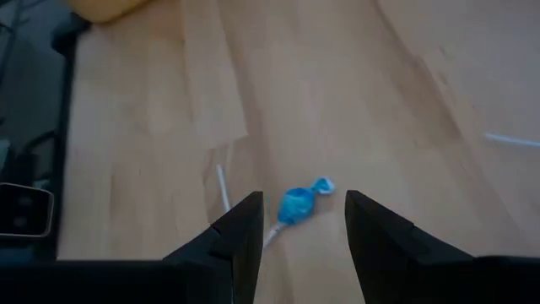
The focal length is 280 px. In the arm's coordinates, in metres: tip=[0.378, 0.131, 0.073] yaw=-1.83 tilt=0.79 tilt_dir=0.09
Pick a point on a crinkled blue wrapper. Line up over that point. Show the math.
Crinkled blue wrapper: at (296, 205)
Spot straight below the gripper: (328, 224)
Offset right in the picture ≈ -0.018 m
Offset up in the picture ≈ 0.011 m
Picture right, in the arm's axes = (cos(yaw), sin(yaw)) = (cos(-1.83), sin(-1.83)) = (-0.256, -0.967)
Picture up, in the arm's axes = (-sin(yaw), cos(yaw)) = (0.967, -0.256)
Move = offset right × picture right + offset up × picture up = -0.018 × (-0.256, -0.967) + 0.011 × (0.967, -0.256) = (0.015, 0.015) m
Goal = tip + move = (0.378, 0.131) + (0.015, 0.015) = (0.393, 0.146) m
Distance to move = √(0.015² + 0.015²) = 0.021 m
Lined up before the move (within 0.02 m)? 0.021 ≥ 0.02, so no
